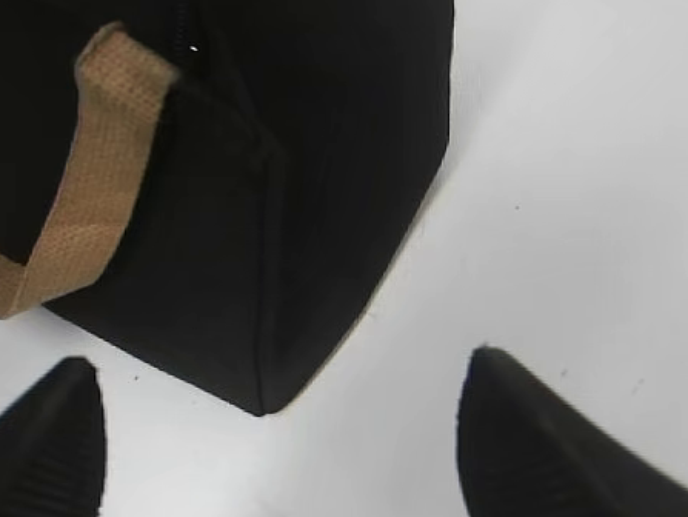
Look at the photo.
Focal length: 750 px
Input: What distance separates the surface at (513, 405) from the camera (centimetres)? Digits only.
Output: 10.0
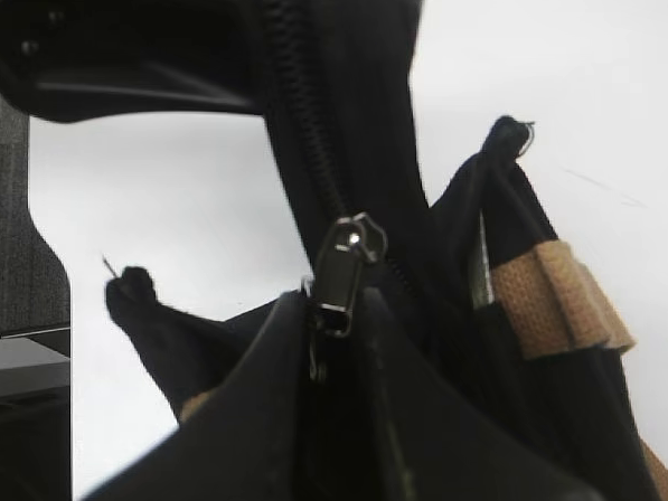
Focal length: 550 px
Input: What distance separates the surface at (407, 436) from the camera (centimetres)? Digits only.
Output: 7.0
